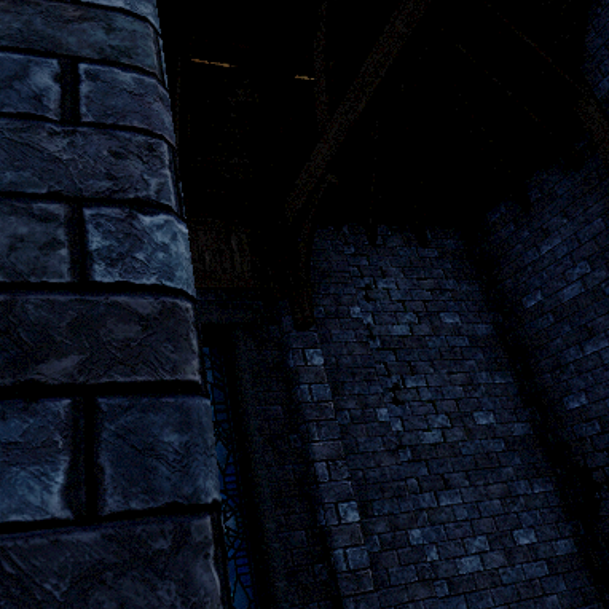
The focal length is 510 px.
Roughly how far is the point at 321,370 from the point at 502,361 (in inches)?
122

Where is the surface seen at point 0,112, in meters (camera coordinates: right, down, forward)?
(-0.63, -0.40, 1.00)

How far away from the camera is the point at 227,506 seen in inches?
230

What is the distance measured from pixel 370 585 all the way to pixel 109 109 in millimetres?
5843

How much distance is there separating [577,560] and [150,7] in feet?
26.2

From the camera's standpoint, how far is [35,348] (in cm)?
80

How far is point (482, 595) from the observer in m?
6.19

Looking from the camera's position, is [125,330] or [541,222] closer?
[125,330]

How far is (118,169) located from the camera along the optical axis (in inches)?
41.4

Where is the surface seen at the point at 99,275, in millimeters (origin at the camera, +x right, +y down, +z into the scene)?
(-385, -55, 916)

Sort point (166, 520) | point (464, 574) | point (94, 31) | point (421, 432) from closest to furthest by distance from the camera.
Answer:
point (166, 520) < point (94, 31) < point (464, 574) < point (421, 432)

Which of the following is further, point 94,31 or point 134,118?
point 94,31

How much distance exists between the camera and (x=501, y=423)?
7569mm

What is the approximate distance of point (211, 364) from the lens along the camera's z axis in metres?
6.63

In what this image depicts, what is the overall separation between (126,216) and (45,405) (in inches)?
16.6

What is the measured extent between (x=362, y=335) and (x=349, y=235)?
1713 mm

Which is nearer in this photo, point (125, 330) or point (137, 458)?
point (137, 458)

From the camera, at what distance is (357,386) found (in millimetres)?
6872

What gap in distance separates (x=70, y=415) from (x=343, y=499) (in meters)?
5.66

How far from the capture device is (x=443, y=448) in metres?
6.97

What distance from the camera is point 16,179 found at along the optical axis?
3.09ft

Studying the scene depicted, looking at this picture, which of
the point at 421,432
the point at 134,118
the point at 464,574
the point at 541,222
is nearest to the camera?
the point at 134,118

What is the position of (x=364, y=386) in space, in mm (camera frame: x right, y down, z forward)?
(757, 1110, 6913)
